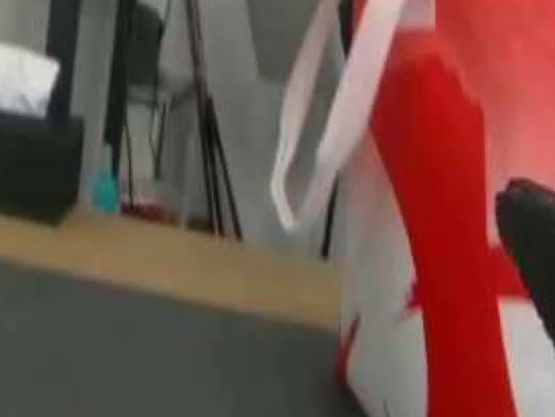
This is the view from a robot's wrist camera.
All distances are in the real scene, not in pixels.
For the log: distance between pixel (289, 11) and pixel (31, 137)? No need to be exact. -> approx. 1333 mm
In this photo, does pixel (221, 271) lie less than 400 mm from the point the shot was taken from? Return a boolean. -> false
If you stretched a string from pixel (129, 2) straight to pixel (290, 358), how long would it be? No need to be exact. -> approx. 1116 mm
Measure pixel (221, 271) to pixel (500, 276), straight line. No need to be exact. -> approx. 479 mm
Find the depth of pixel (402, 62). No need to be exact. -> approx. 372 mm
